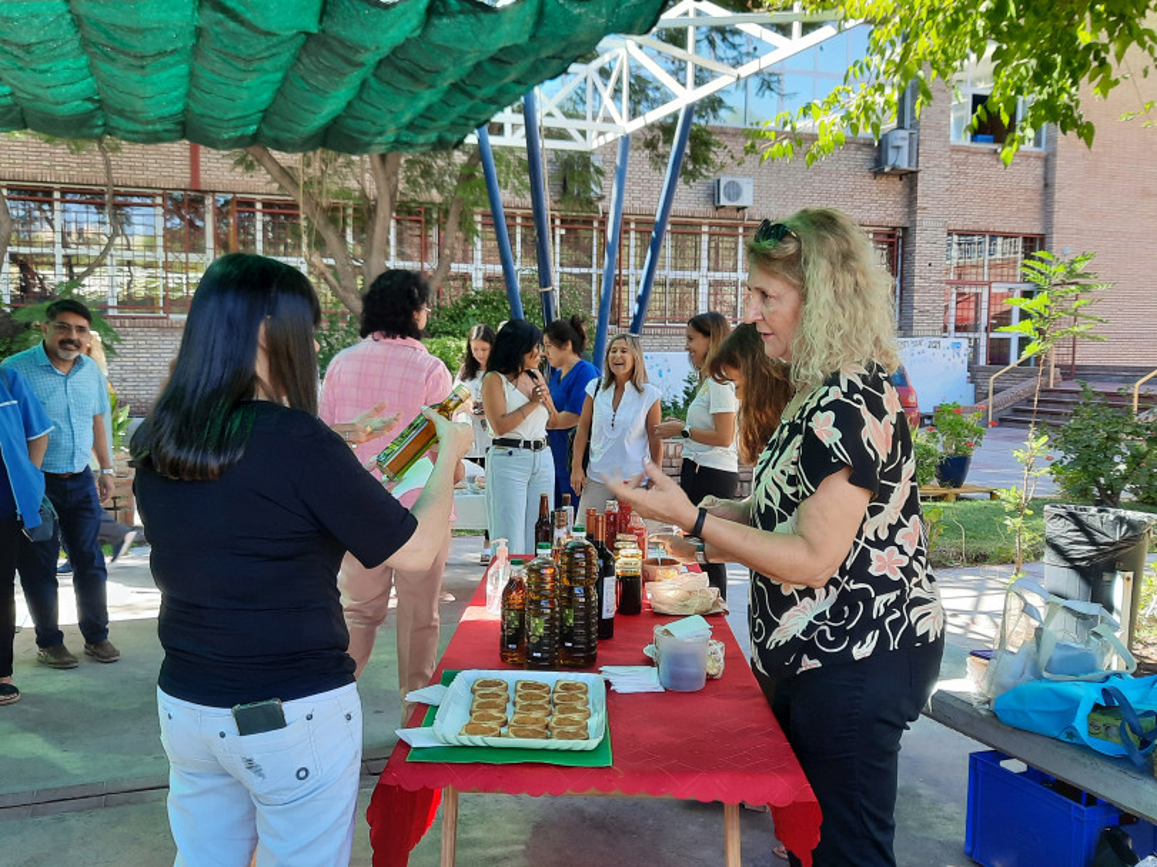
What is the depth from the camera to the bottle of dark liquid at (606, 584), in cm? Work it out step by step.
Edges: (603, 513), (608, 639)
Physical size across the view ≈ 39.1 cm
Size in the image = sqrt((608 - 603)^2 + (639 - 513)^2) = 126 px
Focal length ≈ 890 px
Depth = focal length * physical size / size in the image = 890 * 39.1 / 126 = 276.2 cm
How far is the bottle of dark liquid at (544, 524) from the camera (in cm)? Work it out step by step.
Edges: (541, 494), (541, 547)
Physical size across the view ≈ 23.5 cm
Size in the image = 547 - 494 = 53 px
Depth = focal length * physical size / size in the image = 890 * 23.5 / 53 = 394.6 cm
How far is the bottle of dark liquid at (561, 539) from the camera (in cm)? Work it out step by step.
Edges: (562, 506), (558, 565)
Physical size across the view ≈ 18.7 cm
Size in the image = sqrt((562 - 558)^2 + (565 - 506)^2) = 59 px
Depth = focal length * physical size / size in the image = 890 * 18.7 / 59 = 282.1 cm
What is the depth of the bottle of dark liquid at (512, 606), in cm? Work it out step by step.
Edges: (514, 558), (512, 665)
Physical size across the view ≈ 31.1 cm
Size in the image = sqrt((514 - 512)^2 + (665 - 558)^2) = 107 px
Depth = focal length * physical size / size in the image = 890 * 31.1 / 107 = 258.7 cm
